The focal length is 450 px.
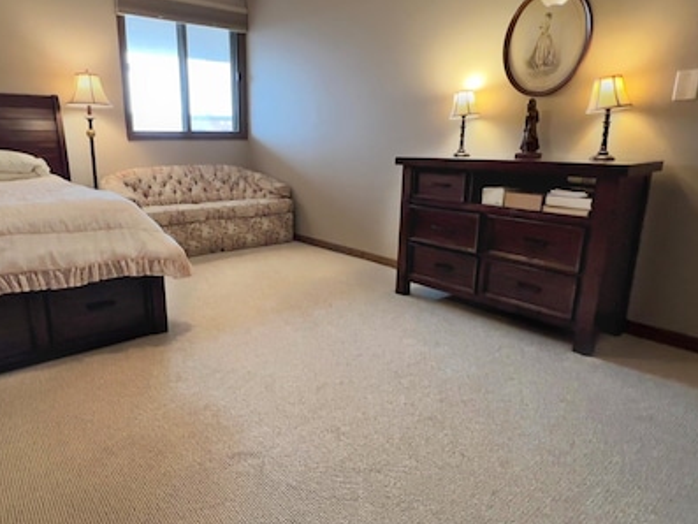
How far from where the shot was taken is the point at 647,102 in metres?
2.46

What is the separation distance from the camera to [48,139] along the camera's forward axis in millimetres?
3632

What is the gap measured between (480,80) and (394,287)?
1.48m

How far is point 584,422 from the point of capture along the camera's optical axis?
5.85ft

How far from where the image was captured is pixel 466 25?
306 centimetres

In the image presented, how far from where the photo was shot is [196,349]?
2155 mm

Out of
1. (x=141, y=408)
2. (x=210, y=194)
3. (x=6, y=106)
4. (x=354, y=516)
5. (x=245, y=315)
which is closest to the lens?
(x=354, y=516)

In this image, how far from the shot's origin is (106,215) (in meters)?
2.06

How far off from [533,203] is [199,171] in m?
3.24

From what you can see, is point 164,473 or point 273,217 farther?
point 273,217

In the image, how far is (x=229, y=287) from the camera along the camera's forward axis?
310cm

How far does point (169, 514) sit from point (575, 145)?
2667 millimetres

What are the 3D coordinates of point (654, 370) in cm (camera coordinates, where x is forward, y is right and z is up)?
(225, 134, -48)

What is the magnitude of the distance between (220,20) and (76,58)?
4.84 ft

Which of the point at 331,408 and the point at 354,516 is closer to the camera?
the point at 354,516

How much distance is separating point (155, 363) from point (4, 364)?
2.13 feet

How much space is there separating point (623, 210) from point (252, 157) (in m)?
3.74

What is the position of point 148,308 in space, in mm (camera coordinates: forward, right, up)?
(2255, -1058, -243)

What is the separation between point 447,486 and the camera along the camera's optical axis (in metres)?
1.40

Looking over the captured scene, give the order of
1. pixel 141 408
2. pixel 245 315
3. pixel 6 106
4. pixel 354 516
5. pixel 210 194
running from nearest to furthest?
pixel 354 516 < pixel 141 408 < pixel 245 315 < pixel 6 106 < pixel 210 194

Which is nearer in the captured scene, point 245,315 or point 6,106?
point 245,315

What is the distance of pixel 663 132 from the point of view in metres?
2.44

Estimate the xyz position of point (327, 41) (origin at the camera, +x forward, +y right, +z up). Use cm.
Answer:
(395, -21, 194)
